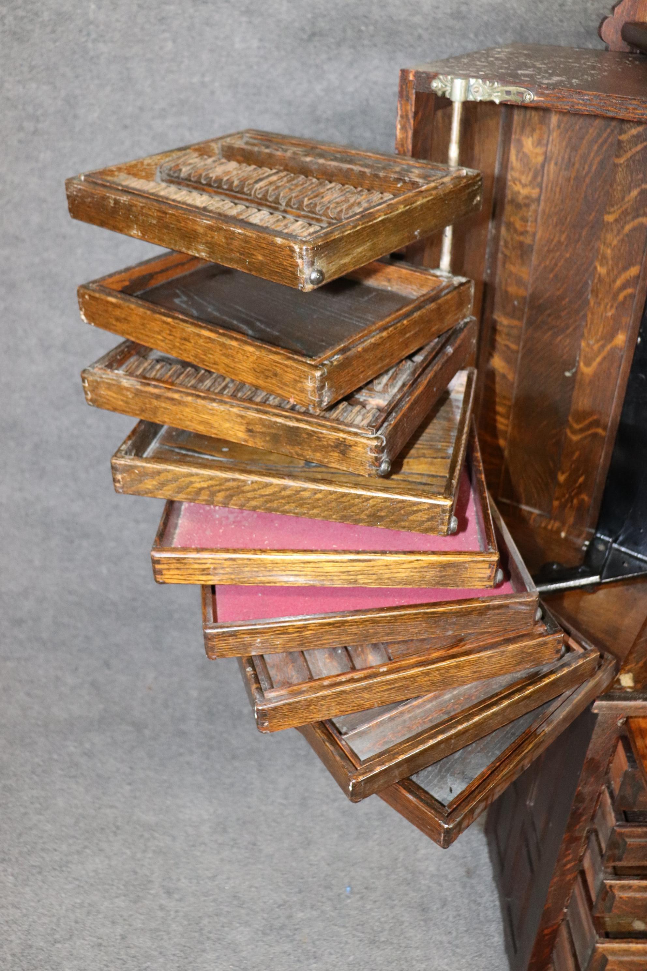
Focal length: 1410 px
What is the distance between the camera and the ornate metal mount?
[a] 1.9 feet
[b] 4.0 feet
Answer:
[b] 4.0 feet
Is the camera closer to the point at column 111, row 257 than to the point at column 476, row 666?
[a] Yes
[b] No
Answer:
[b] No
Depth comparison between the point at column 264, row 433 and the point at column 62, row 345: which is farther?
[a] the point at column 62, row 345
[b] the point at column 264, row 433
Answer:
[a] the point at column 62, row 345
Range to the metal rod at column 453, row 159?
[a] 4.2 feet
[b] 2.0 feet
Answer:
[a] 4.2 feet
